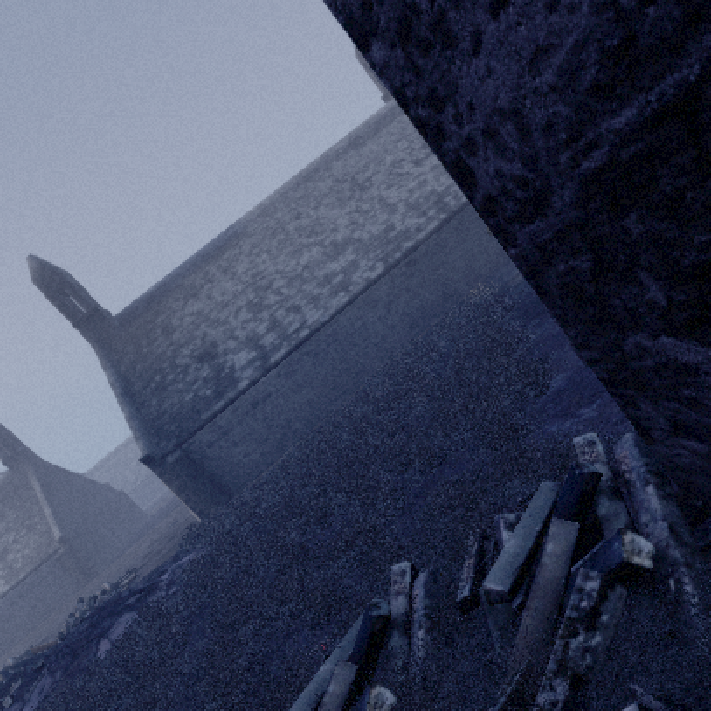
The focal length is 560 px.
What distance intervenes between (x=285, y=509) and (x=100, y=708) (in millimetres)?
4225

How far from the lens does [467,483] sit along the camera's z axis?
5743 mm

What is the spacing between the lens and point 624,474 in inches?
146

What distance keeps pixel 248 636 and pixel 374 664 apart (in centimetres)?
312

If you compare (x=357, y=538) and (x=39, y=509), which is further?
(x=39, y=509)

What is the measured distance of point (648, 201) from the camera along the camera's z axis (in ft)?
7.02

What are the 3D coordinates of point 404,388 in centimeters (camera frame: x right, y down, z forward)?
(120, 84, 1317)

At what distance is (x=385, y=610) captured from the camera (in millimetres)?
4193

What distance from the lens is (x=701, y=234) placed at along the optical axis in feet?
6.61

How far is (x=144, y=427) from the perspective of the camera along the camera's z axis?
2245 cm

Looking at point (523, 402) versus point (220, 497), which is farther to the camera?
point (220, 497)

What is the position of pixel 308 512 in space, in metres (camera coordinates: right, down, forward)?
(-0.83, 2.88, 10.00)

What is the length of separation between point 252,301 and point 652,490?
2223cm

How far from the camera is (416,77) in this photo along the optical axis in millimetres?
2996

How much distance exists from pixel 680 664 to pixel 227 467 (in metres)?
20.7

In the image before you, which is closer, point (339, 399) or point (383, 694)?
point (383, 694)

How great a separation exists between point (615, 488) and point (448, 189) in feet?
71.4

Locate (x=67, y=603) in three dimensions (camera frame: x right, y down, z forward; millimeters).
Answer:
(-17383, 15265, 34679)

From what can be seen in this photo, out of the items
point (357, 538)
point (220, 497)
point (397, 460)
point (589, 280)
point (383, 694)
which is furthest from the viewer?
point (220, 497)

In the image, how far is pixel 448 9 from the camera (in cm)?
245

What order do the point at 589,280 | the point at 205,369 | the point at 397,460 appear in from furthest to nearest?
the point at 205,369 > the point at 397,460 > the point at 589,280

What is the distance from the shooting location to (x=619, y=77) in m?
1.91

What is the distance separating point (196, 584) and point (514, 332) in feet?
27.9
